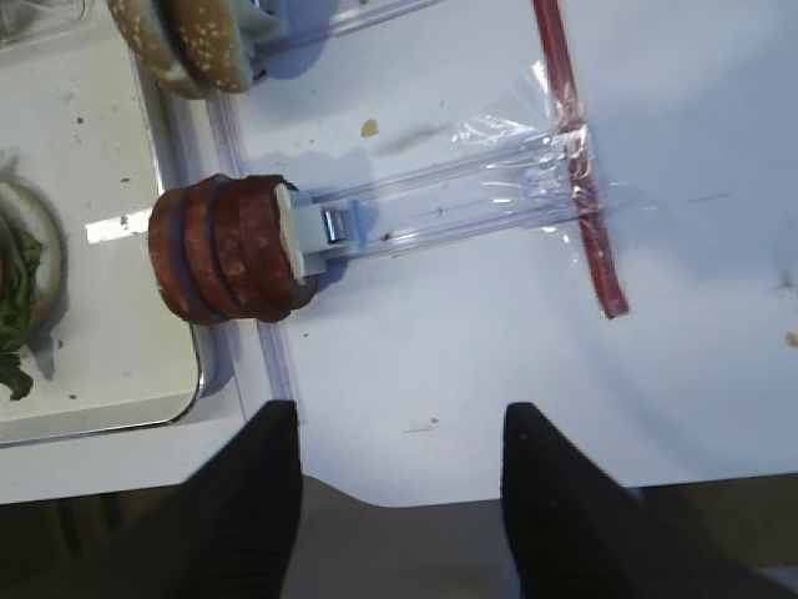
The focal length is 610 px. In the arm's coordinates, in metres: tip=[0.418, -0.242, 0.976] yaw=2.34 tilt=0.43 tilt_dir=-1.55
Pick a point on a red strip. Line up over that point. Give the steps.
Red strip: at (614, 302)
Going straight down, the gripper lands at: (513, 306)
Gap right in the image ≈ 0.043 m
Gap up in the image ≈ 0.004 m
Image right, in the arm's axes = (cos(yaw), sin(yaw)) = (cos(2.34), sin(2.34)) = (-0.696, 0.718)
Image up, in the arm's axes = (-sin(yaw), cos(yaw)) = (-0.718, -0.696)
Move = gap right × image right + gap up × image up = 0.043 × (-0.696, 0.718) + 0.004 × (-0.718, -0.696) = (-0.033, 0.028) m
New position = tip + move = (0.418, -0.242) + (-0.033, 0.028) = (0.385, -0.214) m
Length of the move = √((-0.033)² + 0.028²) = 0.043 m
Lined up already (within 0.02 m)? 0.043 ≥ 0.02, so no
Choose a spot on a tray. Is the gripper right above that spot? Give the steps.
Tray: at (117, 365)
Going straight down, the gripper lands at: (513, 306)
Gap right in the image ≈ -0.214 m
Gap up in the image ≈ -0.042 m
Image right, in the arm's axes = (cos(yaw), sin(yaw)) = (cos(2.34), sin(2.34)) = (-0.696, 0.718)
Image up, in the arm's axes = (-sin(yaw), cos(yaw)) = (-0.718, -0.696)
Move = gap right × image right + gap up × image up = -0.214 × (-0.696, 0.718) + (-0.042) × (-0.718, -0.696) = (0.179, -0.124) m
New position = tip + move = (0.418, -0.242) + (0.179, -0.124) = (0.597, -0.366) m
Length of the move = √(0.179² + (-0.124)²) = 0.218 m
Lined up (within 0.02 m)? 0.218 ≥ 0.02, so no
